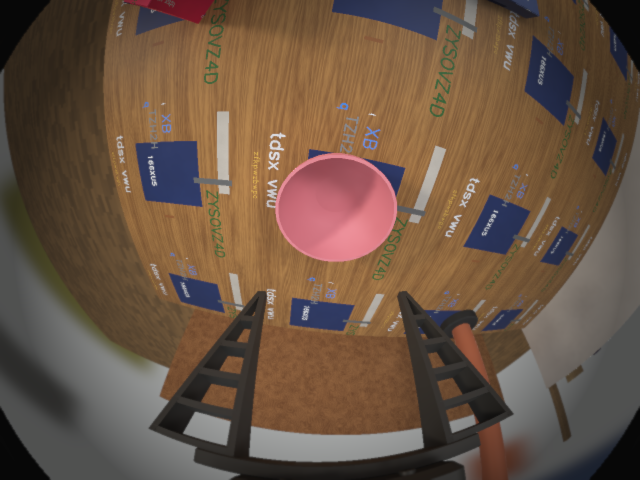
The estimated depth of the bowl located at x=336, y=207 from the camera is 26.4 cm.
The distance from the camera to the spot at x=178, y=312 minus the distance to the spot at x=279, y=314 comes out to 148.9 cm.
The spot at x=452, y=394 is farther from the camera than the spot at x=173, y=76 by 32.7 cm.
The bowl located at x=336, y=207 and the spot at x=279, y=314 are 24.8 cm apart.
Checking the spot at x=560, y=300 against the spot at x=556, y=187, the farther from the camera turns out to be the spot at x=560, y=300.
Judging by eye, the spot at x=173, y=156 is 23.0 cm from the camera.
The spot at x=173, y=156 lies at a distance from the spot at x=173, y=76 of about 10.3 cm.
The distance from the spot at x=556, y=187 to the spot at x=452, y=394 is 63.7 cm.
